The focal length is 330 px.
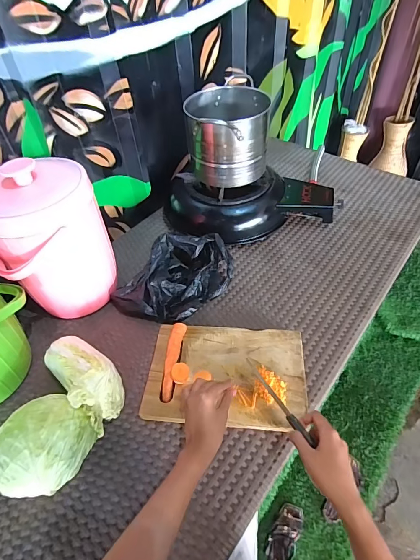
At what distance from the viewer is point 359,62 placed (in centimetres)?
181.4

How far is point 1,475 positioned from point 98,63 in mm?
820

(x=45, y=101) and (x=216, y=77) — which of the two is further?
(x=216, y=77)

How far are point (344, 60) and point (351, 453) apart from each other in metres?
1.875

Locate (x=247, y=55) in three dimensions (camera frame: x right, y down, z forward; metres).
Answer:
(0.126, -0.746, 1.099)

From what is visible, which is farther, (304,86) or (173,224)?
(304,86)

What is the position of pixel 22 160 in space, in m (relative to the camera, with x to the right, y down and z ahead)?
(-0.338, -0.215, 0.594)

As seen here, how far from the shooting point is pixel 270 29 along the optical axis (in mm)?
1164

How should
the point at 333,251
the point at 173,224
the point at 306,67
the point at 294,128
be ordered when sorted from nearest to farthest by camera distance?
the point at 333,251 < the point at 173,224 < the point at 306,67 < the point at 294,128

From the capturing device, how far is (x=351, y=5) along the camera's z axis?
4.852ft

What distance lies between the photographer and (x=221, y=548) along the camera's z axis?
0.474 meters

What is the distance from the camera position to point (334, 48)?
1.563 m

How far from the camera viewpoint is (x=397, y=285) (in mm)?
1698

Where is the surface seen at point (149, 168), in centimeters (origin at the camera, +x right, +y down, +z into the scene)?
(-17.7, -32.9, 97.4)

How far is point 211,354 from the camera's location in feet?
2.200

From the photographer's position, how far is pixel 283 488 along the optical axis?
1.228 metres

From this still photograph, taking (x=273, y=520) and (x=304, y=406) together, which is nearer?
(x=304, y=406)

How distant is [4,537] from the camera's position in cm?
50.1

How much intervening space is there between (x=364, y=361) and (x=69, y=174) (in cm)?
152.2

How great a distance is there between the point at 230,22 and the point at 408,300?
1420 millimetres

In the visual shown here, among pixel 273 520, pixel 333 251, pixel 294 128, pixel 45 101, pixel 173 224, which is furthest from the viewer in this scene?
pixel 294 128

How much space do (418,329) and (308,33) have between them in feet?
4.631

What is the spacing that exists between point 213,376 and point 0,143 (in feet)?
2.087
